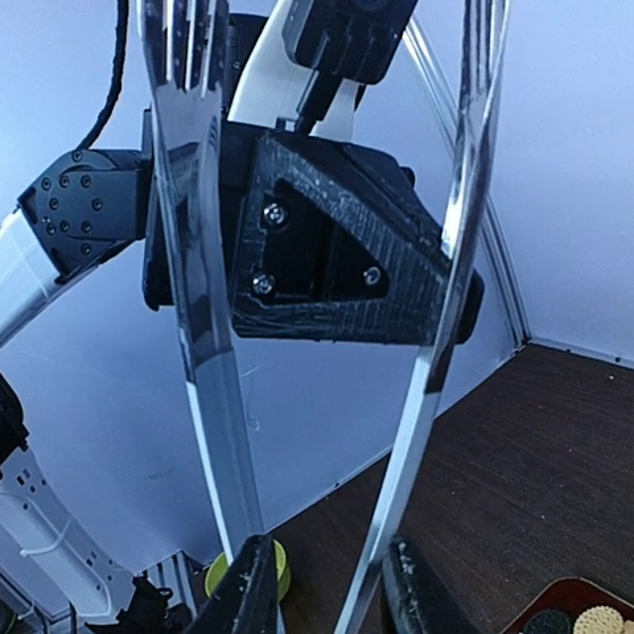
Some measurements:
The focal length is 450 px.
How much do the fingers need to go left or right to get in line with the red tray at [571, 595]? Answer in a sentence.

The lateral move that lines the hand up with the red tray at [571, 595] is 24 centimeters to the right.

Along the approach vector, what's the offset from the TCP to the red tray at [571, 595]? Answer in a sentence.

The axial distance from the jaws to the red tray at [571, 595] is 13 centimeters.

